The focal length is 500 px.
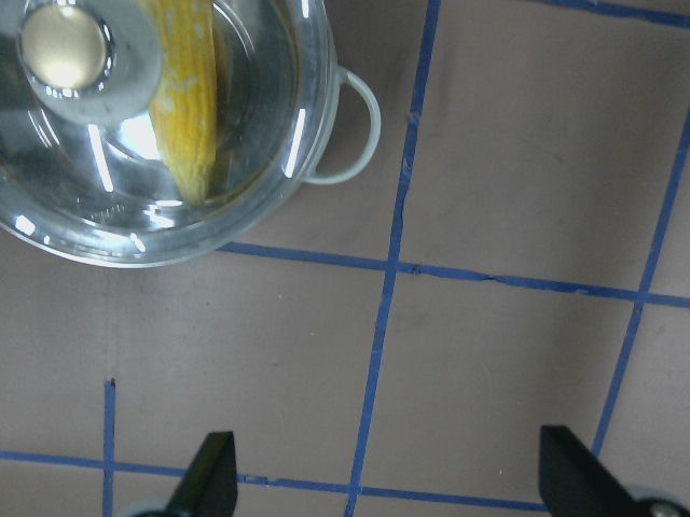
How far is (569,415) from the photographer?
1.613 ft

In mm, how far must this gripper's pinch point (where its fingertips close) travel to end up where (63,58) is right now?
212

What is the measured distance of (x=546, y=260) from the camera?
1.486ft

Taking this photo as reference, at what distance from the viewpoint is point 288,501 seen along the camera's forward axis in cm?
50.5

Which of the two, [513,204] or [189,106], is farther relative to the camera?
[513,204]

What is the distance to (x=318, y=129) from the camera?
0.296m

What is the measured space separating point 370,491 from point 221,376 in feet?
0.633

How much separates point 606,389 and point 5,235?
0.574 m

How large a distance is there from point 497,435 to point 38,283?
0.455 metres

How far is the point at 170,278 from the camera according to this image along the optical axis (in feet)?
1.467

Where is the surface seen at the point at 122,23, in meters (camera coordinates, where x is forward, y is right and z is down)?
(0.237, -0.109, -0.111)

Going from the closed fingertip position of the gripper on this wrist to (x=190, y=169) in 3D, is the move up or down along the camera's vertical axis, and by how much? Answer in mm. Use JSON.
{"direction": "up", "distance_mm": 120}

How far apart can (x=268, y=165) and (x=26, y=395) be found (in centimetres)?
35.8

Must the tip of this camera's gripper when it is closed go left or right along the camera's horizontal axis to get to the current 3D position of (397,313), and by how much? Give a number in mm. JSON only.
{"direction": "right", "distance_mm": 31}

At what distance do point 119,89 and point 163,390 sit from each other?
318mm

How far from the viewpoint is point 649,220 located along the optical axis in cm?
44.7

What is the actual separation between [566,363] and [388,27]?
347 mm

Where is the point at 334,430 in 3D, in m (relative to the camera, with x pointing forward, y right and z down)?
(0.488, -0.016, 0.172)

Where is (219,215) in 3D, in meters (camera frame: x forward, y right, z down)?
(0.311, -0.082, -0.025)

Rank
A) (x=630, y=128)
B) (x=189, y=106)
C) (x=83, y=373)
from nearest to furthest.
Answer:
(x=189, y=106)
(x=630, y=128)
(x=83, y=373)

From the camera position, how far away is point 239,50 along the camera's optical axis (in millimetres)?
359

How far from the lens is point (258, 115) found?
35.8 centimetres

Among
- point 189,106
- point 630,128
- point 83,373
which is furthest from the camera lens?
point 83,373

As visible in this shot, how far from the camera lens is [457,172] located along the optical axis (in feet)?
1.417

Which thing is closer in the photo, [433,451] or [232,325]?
[232,325]

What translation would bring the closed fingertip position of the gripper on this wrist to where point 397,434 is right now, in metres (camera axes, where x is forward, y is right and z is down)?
(0.331, 0.034, 0.117)
